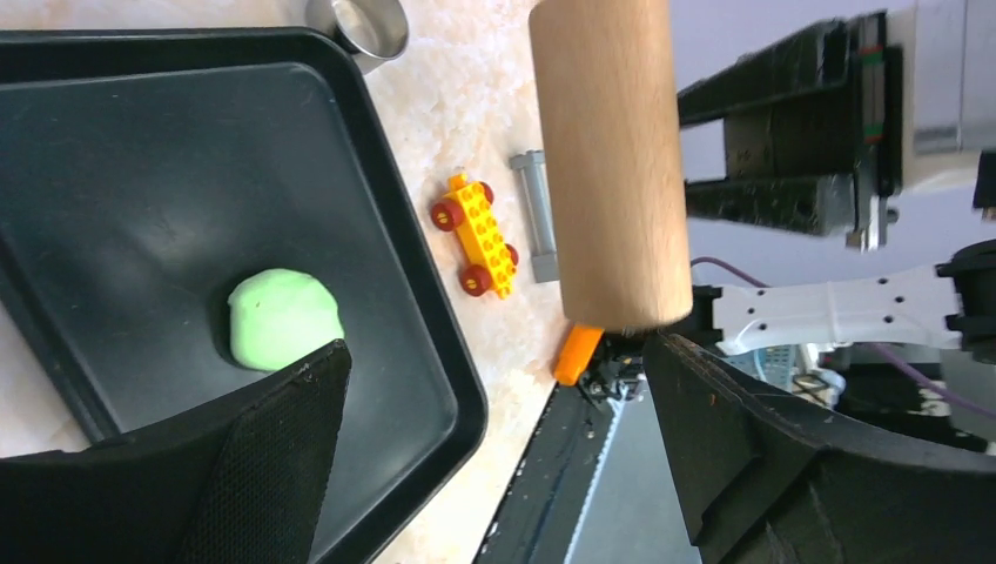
- Looking at the image, how far left or right of the fingertips is the wooden rolling pin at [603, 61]? Measure in inches.
= 1.0 right
- Is the separation between the lime-green dough and the tool tip below 20 inches?
= Yep.
- How far past the fingertips, in the pointing direction, is the wooden rolling pin? Measure in inches.
= 2.0
- How far should the hand move laterally to line up with the black tray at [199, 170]? Measure in inches.
= 7.3 left
